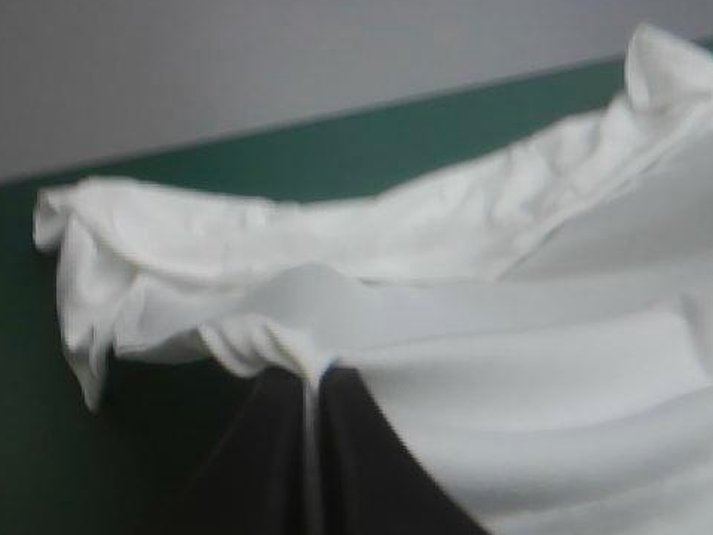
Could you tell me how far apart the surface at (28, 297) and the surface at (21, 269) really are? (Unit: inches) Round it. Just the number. 1
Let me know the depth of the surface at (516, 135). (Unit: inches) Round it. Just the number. 25
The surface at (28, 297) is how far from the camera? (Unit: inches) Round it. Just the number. 21
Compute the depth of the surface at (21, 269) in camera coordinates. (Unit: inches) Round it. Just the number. 22
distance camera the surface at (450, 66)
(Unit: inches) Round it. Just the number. 26
